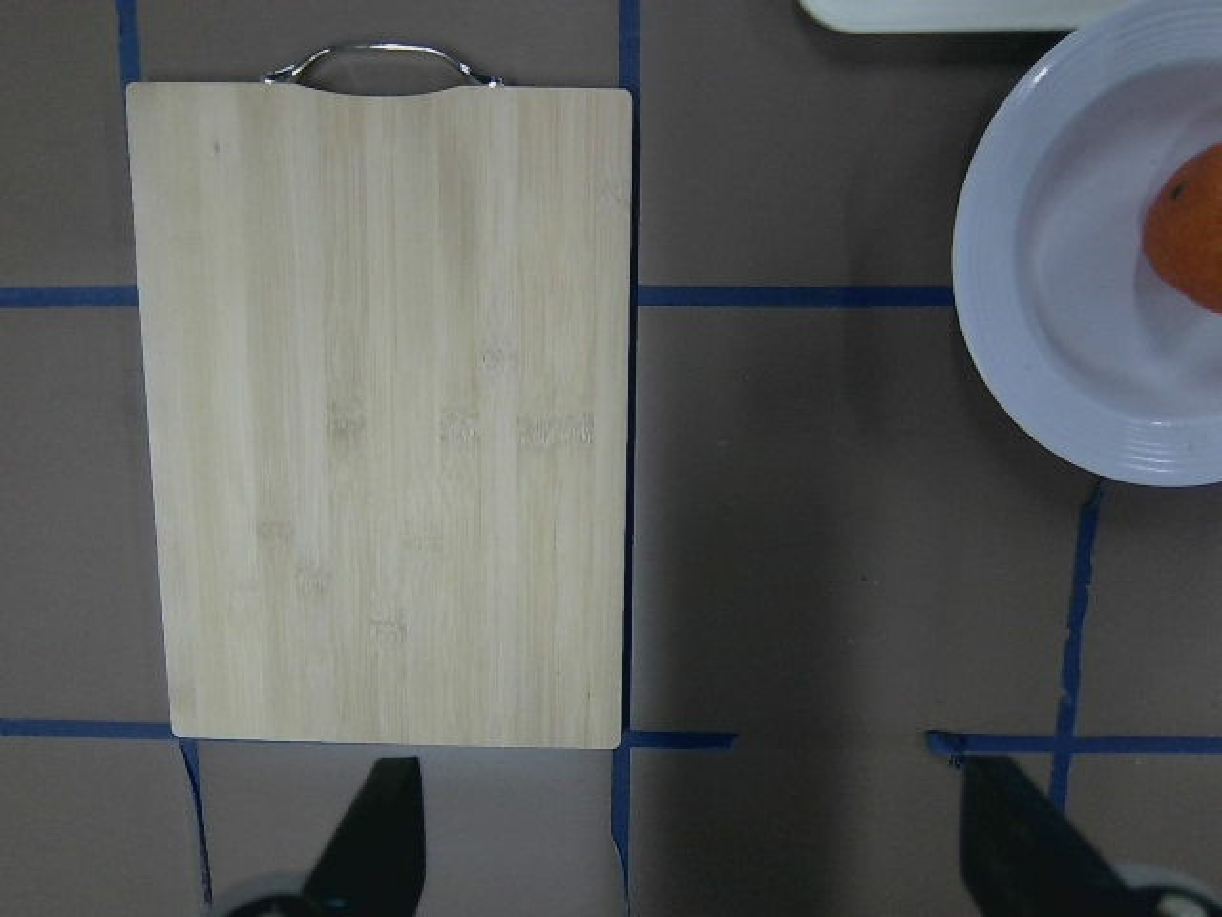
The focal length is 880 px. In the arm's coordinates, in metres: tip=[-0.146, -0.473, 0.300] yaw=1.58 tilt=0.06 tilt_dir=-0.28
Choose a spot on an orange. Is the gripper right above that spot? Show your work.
Orange: pixel (1180, 234)
Going straight down, the gripper lands at: (651, 478)
Error right in the image ≈ 0.234 m
Error up in the image ≈ 0.116 m
Image right, in the arm's axes = (cos(yaw), sin(yaw)) = (cos(1.58), sin(1.58)) = (-0.009, 1.000)
Image up, in the arm's axes = (-sin(yaw), cos(yaw)) = (-1.000, -0.009)
Move = error right × image right + error up × image up = 0.234 × (-0.009, 1.000) + 0.116 × (-1.000, -0.009) = (-0.118, 0.233) m
New position = tip + move = (-0.146, -0.473) + (-0.118, 0.233) = (-0.264, -0.240) m
Length of the move = √((-0.118)² + 0.233²) = 0.261 m
Lined up (within 0.02 m)? 0.261 ≥ 0.02, so no
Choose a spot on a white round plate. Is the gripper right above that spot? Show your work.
White round plate: pixel (1089, 348)
Going straight down, the gripper lands at: (651, 478)
Error right in the image ≈ 0.214 m
Error up in the image ≈ 0.064 m
Image right, in the arm's axes = (cos(yaw), sin(yaw)) = (cos(1.58), sin(1.58)) = (-0.009, 1.000)
Image up, in the arm's axes = (-sin(yaw), cos(yaw)) = (-1.000, -0.009)
Move = error right × image right + error up × image up = 0.214 × (-0.009, 1.000) + 0.064 × (-1.000, -0.009) = (-0.066, 0.213) m
New position = tip + move = (-0.146, -0.473) + (-0.066, 0.213) = (-0.212, -0.260) m
Length of the move = √((-0.066)² + 0.213²) = 0.223 m
Lined up (within 0.02 m)? 0.223 ≥ 0.02, so no
